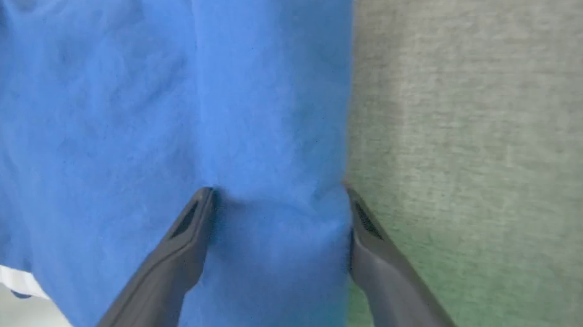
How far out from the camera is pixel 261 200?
95 millimetres

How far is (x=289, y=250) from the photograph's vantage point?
90 mm

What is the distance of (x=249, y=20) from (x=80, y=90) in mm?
89

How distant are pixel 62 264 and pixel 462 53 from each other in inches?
7.10

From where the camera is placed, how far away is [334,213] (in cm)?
8.7

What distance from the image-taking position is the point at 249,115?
8.9 cm

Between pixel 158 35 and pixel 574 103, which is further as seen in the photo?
pixel 158 35

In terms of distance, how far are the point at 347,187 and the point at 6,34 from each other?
0.541 feet

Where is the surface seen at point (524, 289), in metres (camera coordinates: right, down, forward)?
(0.064, 0.035, 0.086)

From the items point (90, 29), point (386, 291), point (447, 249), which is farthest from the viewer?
point (90, 29)

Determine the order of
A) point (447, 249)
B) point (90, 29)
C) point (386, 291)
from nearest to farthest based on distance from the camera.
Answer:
1. point (386, 291)
2. point (447, 249)
3. point (90, 29)

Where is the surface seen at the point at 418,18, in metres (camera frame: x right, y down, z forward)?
(0.038, -0.043, 0.091)

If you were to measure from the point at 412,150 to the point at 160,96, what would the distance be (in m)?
0.092

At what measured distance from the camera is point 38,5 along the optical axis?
0.124m

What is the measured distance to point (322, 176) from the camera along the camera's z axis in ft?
0.283

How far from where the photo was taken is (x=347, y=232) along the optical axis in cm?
8.6

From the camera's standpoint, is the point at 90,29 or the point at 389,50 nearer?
the point at 389,50

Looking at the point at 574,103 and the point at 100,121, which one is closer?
the point at 574,103

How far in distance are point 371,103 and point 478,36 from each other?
0.034 meters

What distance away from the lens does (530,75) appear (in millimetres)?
81

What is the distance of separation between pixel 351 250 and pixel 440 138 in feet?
0.137

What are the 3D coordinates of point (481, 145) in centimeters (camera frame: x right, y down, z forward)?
(5.3, -0.5, 8.7)

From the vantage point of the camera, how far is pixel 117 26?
0.114 m
